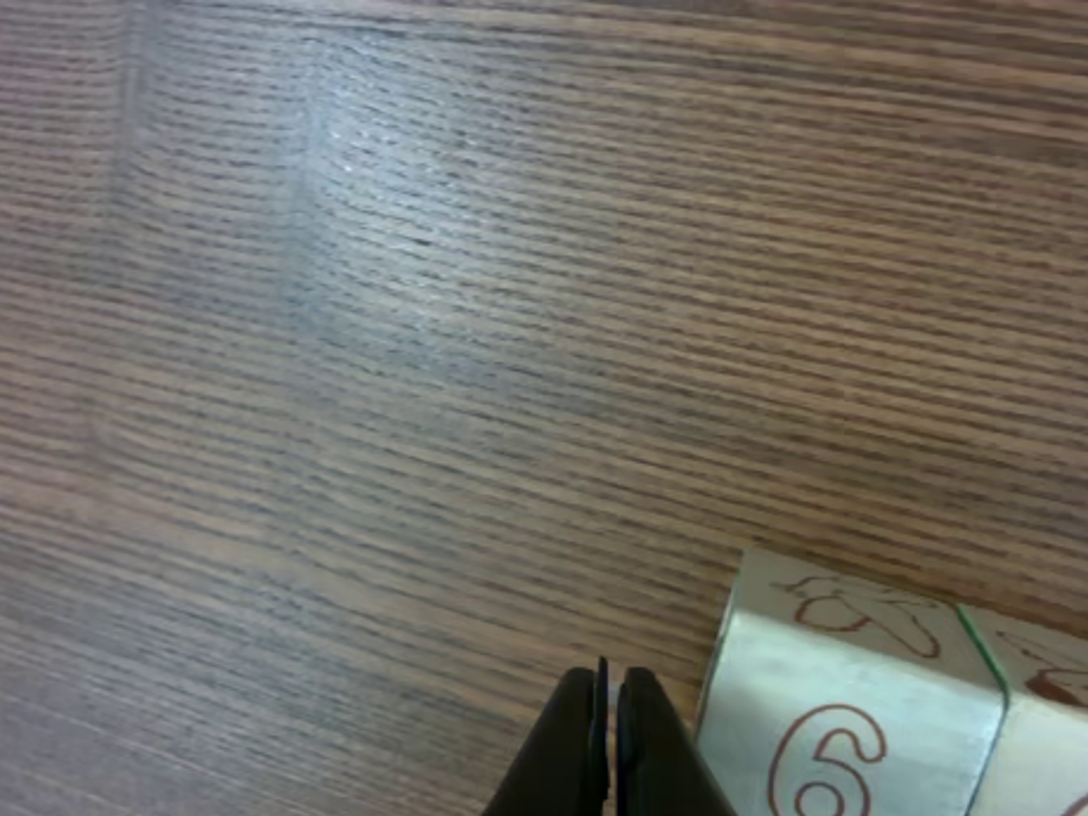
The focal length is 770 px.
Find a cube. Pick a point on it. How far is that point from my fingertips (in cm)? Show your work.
Where the fingertips would meet: pixel (608, 705), depth ≈ 9.5 cm
Cube: pixel (850, 701), depth ≈ 8.4 cm
Forward = object depth - fingertip depth = 8.4 - 9.5 = -1.1 cm
Right of the fingertips ≈ 2.7 cm
Down from the fingertips ≈ -0.4 cm
Total distance = √(forward² + right² + down²) = √((-1.1)² + 2.7² + (-0.4)²) = 2.9 cm
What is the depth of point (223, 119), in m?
0.127
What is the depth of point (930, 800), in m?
0.084
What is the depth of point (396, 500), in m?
0.128
